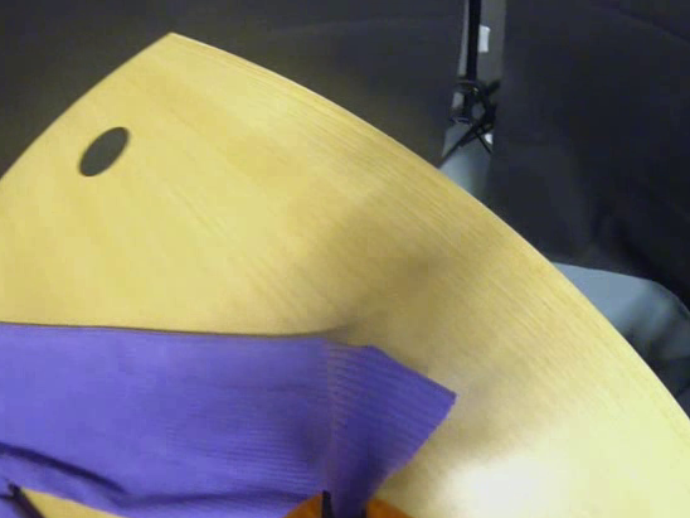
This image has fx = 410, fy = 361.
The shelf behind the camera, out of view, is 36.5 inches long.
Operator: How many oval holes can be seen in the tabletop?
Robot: There is one oval hole in the tabletop.
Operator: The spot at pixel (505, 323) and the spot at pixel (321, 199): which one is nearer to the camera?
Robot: the spot at pixel (505, 323)
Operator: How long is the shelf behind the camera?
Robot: The shelf behind the camera is 36.5 inches long.
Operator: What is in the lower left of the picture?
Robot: A purple piece of cloth
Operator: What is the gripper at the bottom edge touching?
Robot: The purple fabric, it appears
